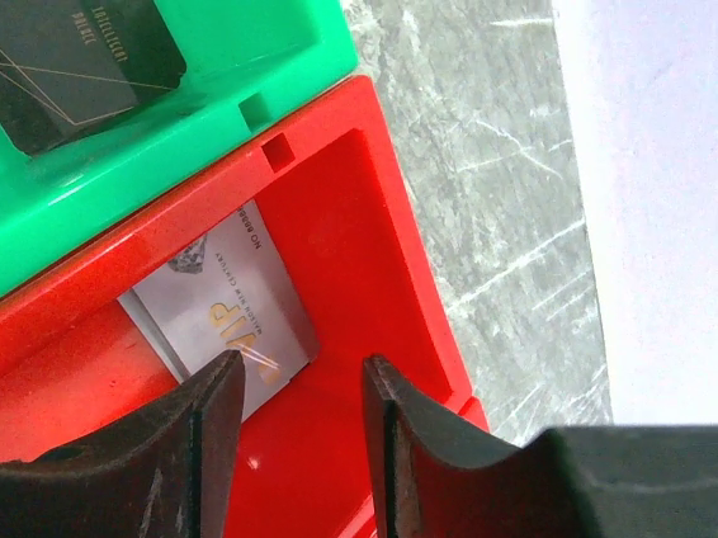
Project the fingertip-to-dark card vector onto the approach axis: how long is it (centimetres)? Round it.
6

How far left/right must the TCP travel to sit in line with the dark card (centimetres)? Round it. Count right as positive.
-7

